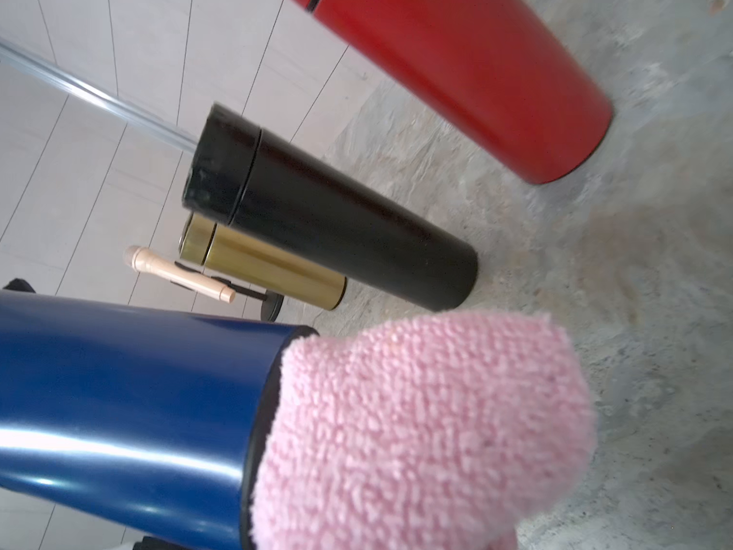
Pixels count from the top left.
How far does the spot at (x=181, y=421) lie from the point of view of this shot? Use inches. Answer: 2.7 in.
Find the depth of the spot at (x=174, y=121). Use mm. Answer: 780 mm.
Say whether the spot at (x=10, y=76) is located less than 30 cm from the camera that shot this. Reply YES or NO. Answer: NO.
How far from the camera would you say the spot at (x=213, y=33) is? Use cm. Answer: 58.2 cm.
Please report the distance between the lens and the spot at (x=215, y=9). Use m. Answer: 0.550 m.
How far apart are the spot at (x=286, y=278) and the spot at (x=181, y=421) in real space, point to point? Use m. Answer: 0.382 m.
